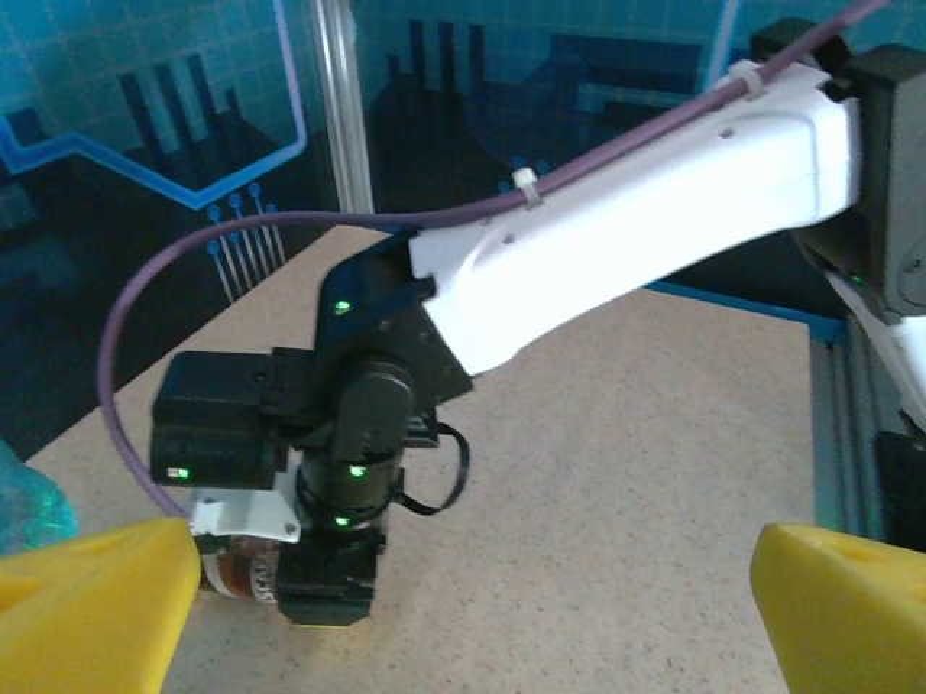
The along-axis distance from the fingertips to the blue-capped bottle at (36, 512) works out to 6 cm.
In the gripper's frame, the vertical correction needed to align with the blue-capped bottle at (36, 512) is 5 cm down.
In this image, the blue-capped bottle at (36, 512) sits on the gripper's left.
